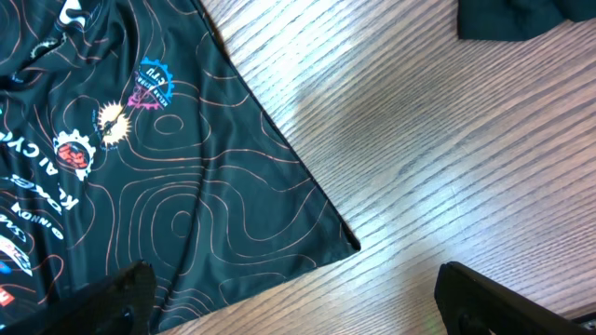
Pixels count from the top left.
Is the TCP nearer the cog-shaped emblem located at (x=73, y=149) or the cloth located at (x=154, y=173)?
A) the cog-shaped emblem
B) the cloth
B)
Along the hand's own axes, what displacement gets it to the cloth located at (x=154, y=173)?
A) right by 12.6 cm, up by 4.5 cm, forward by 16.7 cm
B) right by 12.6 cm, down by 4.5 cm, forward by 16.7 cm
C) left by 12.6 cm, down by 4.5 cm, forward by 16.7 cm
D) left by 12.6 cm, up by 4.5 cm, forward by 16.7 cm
C)
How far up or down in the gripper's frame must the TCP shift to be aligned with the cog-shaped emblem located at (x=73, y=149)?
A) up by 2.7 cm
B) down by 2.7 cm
B)
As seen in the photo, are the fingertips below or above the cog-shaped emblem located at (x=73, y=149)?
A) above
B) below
B)
